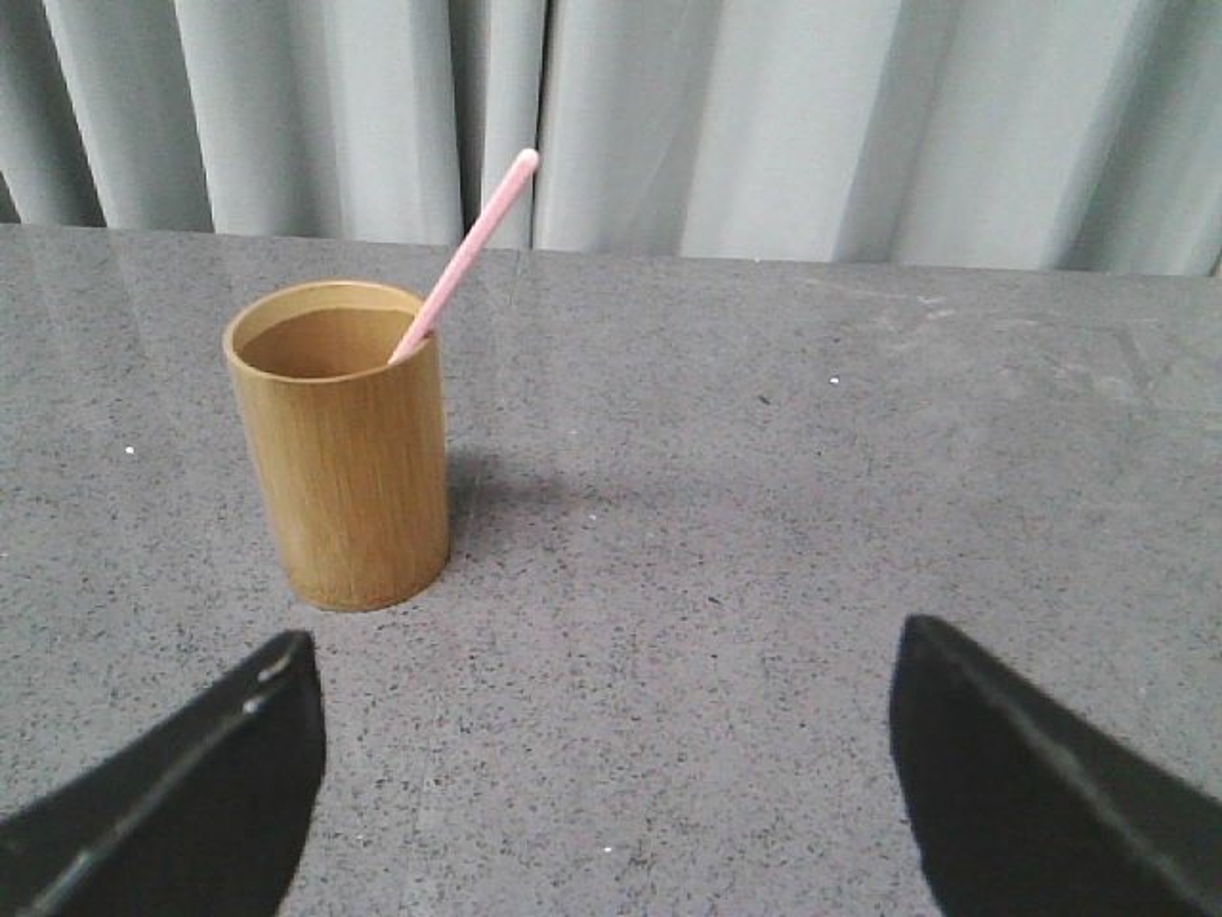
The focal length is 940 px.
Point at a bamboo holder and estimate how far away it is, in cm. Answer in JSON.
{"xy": [346, 428], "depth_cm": 36.2}
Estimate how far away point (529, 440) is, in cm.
53.8
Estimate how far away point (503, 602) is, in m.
0.437
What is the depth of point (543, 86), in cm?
67.3
